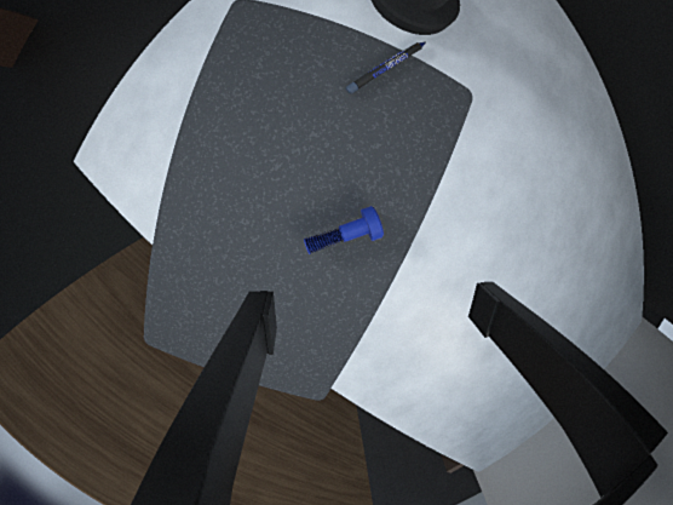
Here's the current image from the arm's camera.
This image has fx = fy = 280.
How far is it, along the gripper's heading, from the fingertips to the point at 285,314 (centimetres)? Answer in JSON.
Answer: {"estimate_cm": 14}
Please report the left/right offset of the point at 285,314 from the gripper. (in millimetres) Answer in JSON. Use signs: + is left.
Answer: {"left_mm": 61}
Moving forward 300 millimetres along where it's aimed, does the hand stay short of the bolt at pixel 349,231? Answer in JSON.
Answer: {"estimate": false}
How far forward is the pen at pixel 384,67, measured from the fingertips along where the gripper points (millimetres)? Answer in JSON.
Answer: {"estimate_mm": 140}
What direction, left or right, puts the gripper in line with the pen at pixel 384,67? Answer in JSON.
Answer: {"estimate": "right"}
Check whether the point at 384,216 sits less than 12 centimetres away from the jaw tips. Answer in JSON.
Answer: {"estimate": false}
